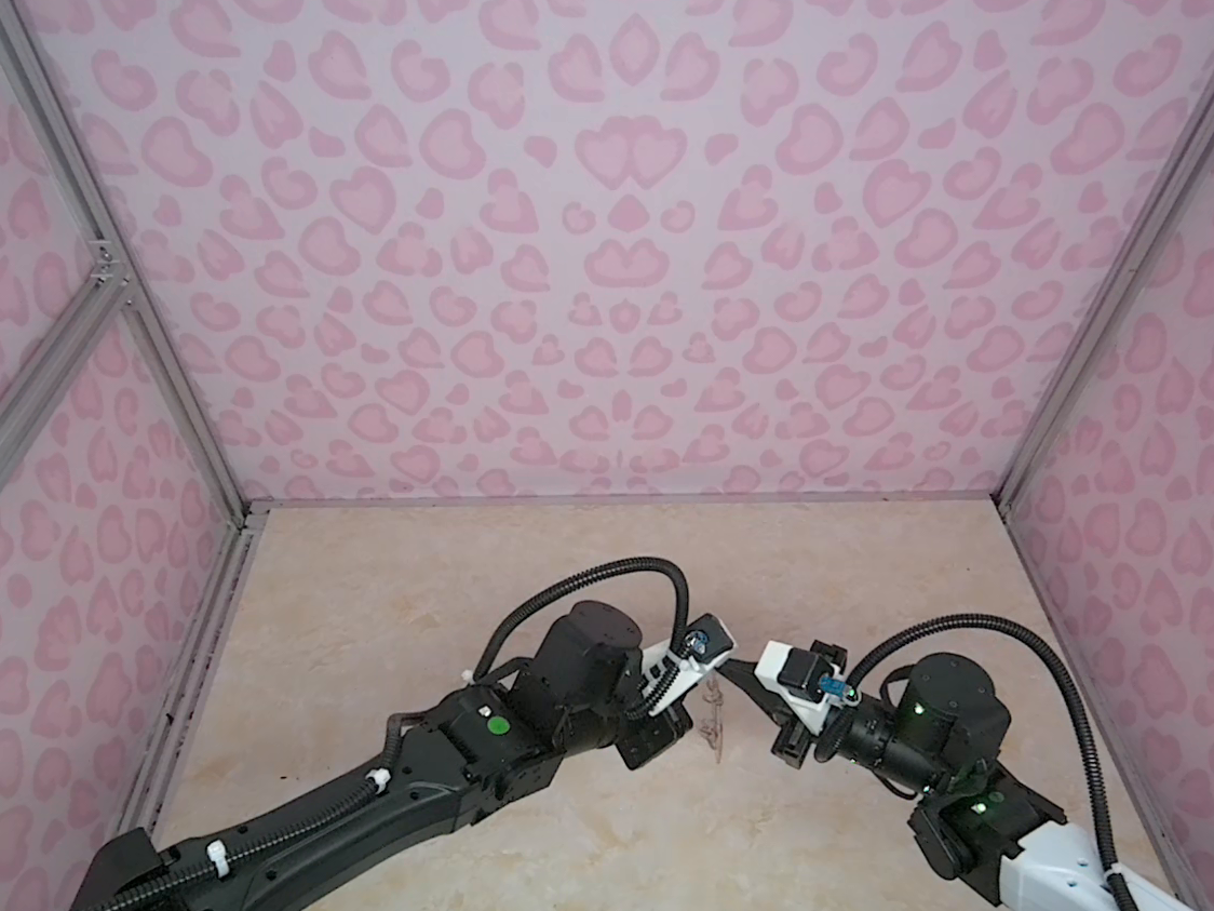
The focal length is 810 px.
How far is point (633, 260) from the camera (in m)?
0.98
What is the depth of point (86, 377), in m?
0.93
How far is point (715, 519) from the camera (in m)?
1.21
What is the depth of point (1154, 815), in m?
0.96
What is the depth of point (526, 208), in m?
0.93
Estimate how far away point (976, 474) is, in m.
1.23
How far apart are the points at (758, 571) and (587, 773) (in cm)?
39.2
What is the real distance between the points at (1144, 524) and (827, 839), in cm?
55.2
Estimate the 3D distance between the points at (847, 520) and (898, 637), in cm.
67.8
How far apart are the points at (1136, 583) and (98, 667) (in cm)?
126.2
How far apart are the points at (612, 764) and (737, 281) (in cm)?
60.4
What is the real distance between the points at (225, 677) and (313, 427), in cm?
36.8
